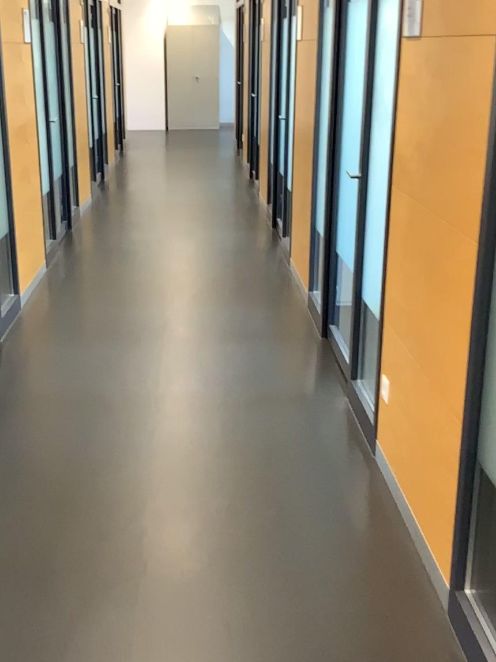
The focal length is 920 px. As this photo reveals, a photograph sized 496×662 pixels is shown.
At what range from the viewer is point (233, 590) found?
9.05ft

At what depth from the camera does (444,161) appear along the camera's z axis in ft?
9.03

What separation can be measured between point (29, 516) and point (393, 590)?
4.12ft

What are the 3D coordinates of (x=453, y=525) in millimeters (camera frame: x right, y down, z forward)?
(587, 556, 2671)

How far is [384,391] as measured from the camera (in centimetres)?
340

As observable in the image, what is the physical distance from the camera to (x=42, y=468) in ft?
11.5

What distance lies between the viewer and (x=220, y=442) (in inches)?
149

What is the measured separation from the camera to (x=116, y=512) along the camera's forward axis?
3.19 metres

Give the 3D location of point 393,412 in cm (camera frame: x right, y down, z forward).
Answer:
(52, 29, 334)

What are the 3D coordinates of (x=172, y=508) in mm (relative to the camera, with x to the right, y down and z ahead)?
(-267, 624, 3233)

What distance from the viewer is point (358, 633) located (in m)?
2.57

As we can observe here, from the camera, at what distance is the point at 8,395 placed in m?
4.24

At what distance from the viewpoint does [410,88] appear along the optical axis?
3.12 metres
